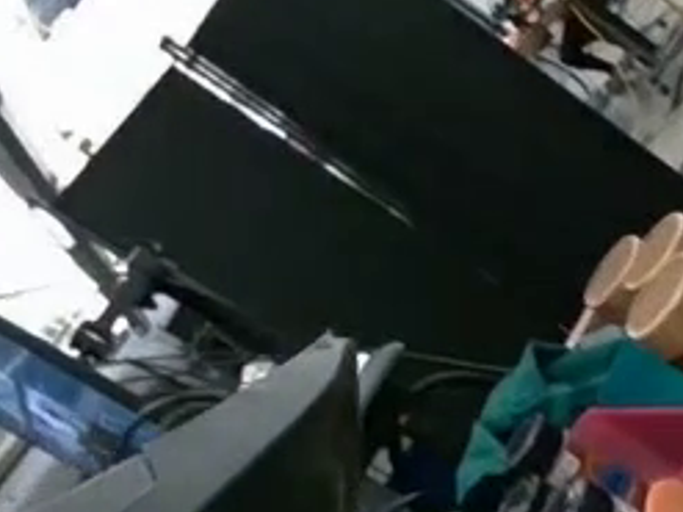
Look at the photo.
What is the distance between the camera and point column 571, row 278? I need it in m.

Roughly 2.420 m

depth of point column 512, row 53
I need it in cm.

Roughly 232.0 cm

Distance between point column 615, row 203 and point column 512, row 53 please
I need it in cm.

Roughly 48.5 cm

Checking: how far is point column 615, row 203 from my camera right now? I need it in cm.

Roughly 235.9 cm

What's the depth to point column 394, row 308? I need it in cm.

Roughly 239.9 cm

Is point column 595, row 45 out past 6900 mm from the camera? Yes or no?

No

